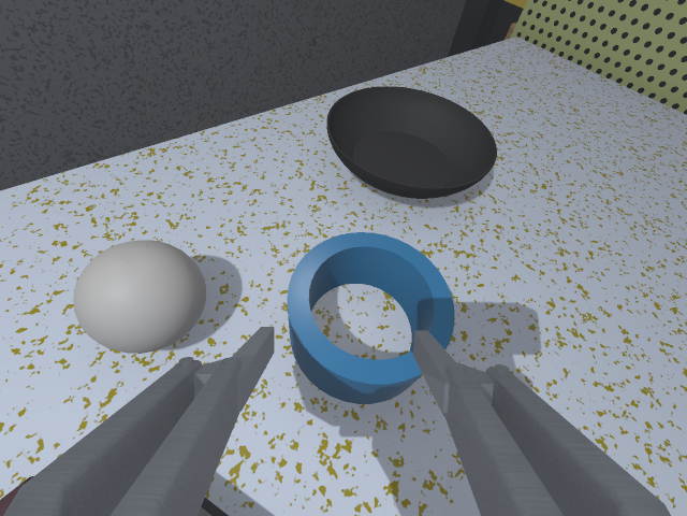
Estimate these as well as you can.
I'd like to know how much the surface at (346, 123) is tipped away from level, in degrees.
48°
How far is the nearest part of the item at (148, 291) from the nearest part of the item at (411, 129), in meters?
0.148 meters
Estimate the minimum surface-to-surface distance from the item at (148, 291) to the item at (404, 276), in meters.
0.052 meters
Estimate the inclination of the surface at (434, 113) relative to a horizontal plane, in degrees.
55°
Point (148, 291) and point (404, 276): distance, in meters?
0.155 meters
